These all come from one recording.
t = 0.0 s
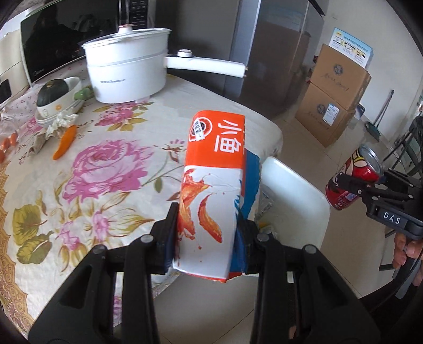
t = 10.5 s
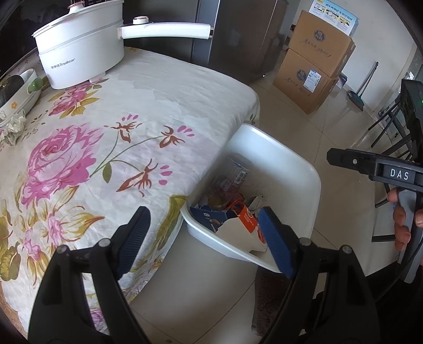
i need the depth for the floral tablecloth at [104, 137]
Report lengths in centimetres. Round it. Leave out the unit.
19

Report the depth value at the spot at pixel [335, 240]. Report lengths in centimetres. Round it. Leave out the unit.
51

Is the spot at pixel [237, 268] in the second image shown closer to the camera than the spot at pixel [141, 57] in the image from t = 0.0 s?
no

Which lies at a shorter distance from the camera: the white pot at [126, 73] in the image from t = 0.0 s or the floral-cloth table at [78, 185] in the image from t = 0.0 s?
floral-cloth table

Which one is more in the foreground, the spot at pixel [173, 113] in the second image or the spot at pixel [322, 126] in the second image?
spot at pixel [173, 113] in the second image

